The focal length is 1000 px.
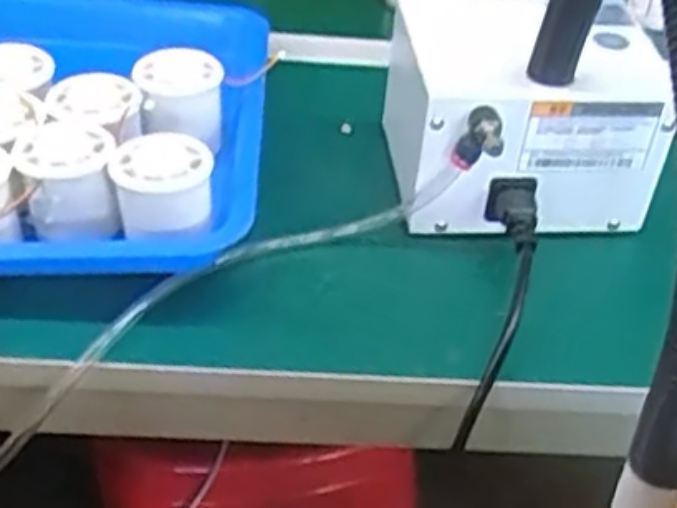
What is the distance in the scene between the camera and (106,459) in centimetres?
81.1

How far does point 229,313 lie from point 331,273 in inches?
2.79

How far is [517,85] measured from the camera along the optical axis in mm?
599

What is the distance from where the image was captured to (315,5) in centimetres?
101.1

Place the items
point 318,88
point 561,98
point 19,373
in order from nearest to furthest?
point 19,373 → point 561,98 → point 318,88

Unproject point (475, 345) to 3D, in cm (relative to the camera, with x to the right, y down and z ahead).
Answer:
(7.8, 5.2, 56.3)

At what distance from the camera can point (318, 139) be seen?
734 millimetres

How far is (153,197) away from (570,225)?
0.27m

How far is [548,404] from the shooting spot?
1.834 ft

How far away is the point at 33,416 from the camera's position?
0.56 m

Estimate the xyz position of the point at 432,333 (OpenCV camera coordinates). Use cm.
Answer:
(5.4, 4.6, 57.3)

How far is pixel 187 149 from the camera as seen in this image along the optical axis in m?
0.57

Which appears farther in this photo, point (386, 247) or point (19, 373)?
point (386, 247)

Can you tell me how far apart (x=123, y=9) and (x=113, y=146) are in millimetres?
273

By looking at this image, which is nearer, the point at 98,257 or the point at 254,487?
the point at 98,257

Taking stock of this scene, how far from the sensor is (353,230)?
0.63 m

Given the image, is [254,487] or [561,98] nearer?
[561,98]

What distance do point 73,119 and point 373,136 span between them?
21.8cm

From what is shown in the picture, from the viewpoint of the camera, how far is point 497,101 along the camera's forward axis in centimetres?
58.9

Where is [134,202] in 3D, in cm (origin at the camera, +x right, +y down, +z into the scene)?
(-11.5, -2.8, 57.0)

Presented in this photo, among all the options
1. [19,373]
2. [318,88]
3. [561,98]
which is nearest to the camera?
[19,373]

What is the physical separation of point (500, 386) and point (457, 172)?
0.13m

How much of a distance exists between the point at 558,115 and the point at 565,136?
1.7 centimetres
